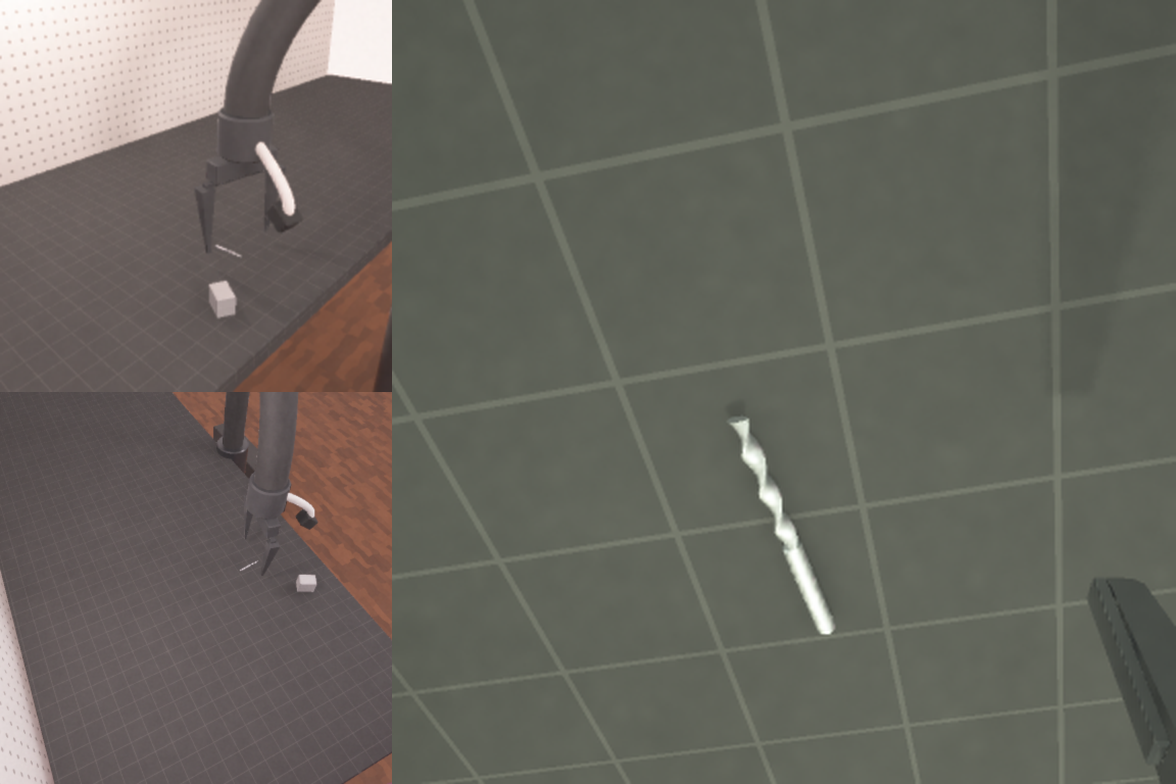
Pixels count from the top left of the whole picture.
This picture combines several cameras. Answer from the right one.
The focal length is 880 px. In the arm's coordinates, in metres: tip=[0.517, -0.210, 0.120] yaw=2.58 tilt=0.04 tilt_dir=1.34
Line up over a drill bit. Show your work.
Drill bit: pixel (785, 528)
Spot straight below the gripper: (726, 479)
Offset right in the image ≈ 0.010 m
Offset up in the image ≈ -0.008 m
Image right, in the arm's axes = (cos(yaw), sin(yaw)) = (cos(2.58), sin(2.58)) = (-0.846, 0.533)
Image up, in the arm's axes = (-sin(yaw), cos(yaw)) = (-0.533, -0.846)
Move = offset right × image right + offset up × image up = 0.010 × (-0.846, 0.533) + (-0.008) × (-0.533, -0.846) = (-0.004, 0.012) m
Target = tip + move = (0.517, -0.210) + (-0.004, 0.012) = (0.513, -0.198) m
Length of the move = √((-0.004)² + 0.012²) = 0.013 m
Lined up before moving (within 0.02 m)? 0.013 < 0.02, so yes
